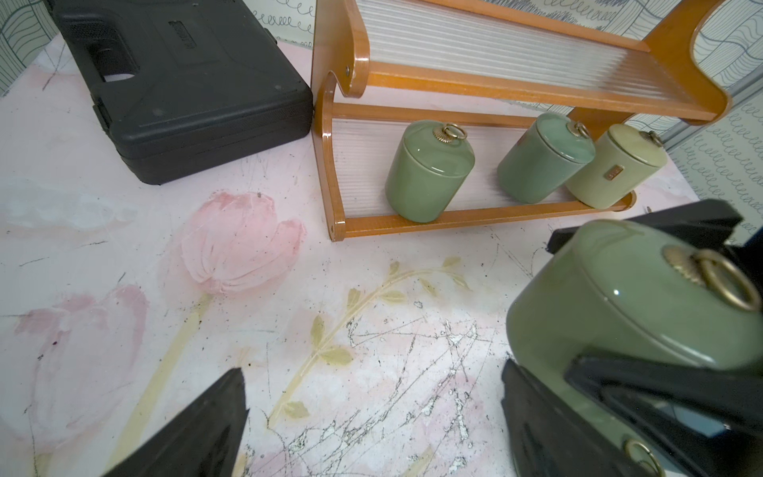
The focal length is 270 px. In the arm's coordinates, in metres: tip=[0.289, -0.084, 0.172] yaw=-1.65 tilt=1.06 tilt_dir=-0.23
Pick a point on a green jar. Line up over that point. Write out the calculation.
Green jar: at (624, 293)
Where the gripper would land: (327, 400)
Offset right in the image ~ 0.092 m
Offset up in the image ~ 0.028 m
Image right, in the arm's axes = (cos(yaw), sin(yaw)) = (cos(-1.65), sin(-1.65)) = (-0.079, -0.997)
Image up, in the arm's axes = (-sin(yaw), cos(yaw)) = (0.997, -0.079)
Move = offset right * image right + offset up * image up = 0.092 * (-0.079, -0.997) + 0.028 * (0.997, -0.079) = (0.021, -0.094) m
Target = tip + move = (0.289, -0.084) + (0.021, -0.094) = (0.310, -0.178) m
Distance to move = sqrt(0.021**2 + (-0.094)**2) = 0.096 m
Lined up before moving (within 0.02 m)? 0.096 >= 0.02, so no
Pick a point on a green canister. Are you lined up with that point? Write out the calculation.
Green canister: at (433, 163)
Where the gripper would land: (327, 400)
Offset right in the image ~ 0.067 m
Offset up in the image ~ 0.171 m
Image right, in the arm's axes = (cos(yaw), sin(yaw)) = (cos(-1.65), sin(-1.65)) = (-0.079, -0.997)
Image up, in the arm's axes = (-sin(yaw), cos(yaw)) = (0.997, -0.079)
Move = offset right * image right + offset up * image up = 0.067 * (-0.079, -0.997) + 0.171 * (0.997, -0.079) = (0.165, -0.080) m
Target = tip + move = (0.289, -0.084) + (0.165, -0.080) = (0.454, -0.164) m
Distance to move = sqrt(0.165**2 + (-0.080)**2) = 0.183 m
Lined up (within 0.02 m)? 0.183 >= 0.02, so no
